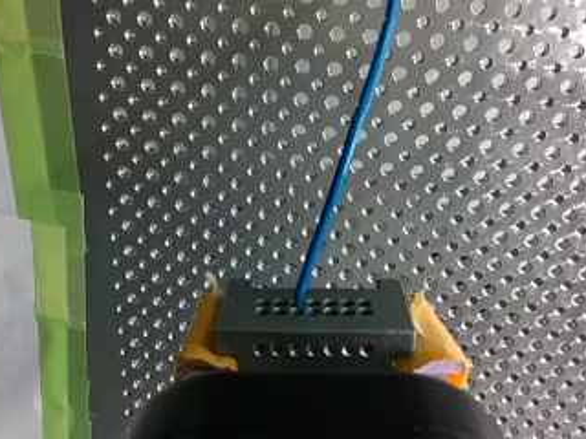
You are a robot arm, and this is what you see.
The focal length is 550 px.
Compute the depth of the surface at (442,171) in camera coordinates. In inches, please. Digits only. 14.1
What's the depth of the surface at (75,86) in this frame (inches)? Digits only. 14.6
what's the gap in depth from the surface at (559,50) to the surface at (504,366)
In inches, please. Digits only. 3.3
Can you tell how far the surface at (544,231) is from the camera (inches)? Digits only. 14.3
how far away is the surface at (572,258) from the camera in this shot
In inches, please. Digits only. 14.6
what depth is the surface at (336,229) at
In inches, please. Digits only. 15.1
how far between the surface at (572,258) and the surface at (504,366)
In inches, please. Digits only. 3.8
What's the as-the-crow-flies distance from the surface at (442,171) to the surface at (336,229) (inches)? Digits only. 3.2
